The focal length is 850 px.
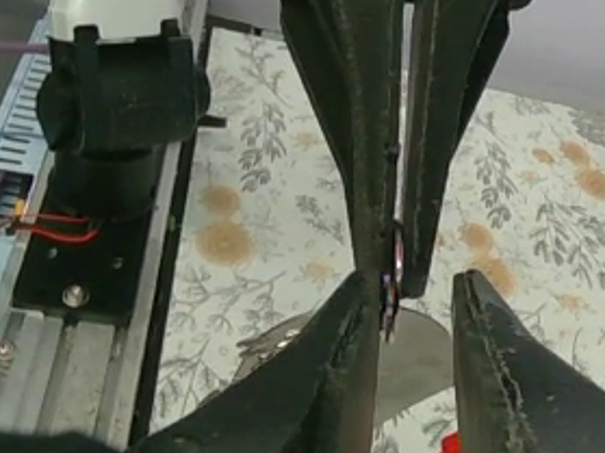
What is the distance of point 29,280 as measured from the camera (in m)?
0.54

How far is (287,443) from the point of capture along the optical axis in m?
0.08

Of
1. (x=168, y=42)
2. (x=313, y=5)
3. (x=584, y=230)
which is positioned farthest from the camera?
(x=584, y=230)

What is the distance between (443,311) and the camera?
1.991 ft

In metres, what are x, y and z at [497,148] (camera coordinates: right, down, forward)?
(0.176, -0.070, 0.748)

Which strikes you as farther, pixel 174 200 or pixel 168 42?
pixel 174 200

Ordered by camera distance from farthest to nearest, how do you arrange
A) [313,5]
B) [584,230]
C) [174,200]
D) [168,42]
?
[584,230], [174,200], [168,42], [313,5]

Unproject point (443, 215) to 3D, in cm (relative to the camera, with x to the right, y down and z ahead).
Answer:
(11.4, -0.9, 67.4)

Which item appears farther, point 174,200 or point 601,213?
point 601,213

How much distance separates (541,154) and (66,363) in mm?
450

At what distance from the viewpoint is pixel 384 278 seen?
160 mm

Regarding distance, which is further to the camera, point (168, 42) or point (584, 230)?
point (584, 230)

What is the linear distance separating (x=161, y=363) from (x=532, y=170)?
0.38 metres

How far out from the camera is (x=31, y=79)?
667 mm

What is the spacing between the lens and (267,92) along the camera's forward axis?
2.389ft

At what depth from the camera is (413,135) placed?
0.503ft

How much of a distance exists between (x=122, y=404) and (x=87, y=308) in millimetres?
65

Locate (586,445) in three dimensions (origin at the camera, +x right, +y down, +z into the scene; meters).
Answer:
(0.025, 0.019, 0.073)

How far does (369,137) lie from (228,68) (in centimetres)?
60.0

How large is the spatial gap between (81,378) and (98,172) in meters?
0.13

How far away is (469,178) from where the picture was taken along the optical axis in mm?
710

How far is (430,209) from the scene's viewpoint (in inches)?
6.18

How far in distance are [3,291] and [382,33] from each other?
0.45 meters
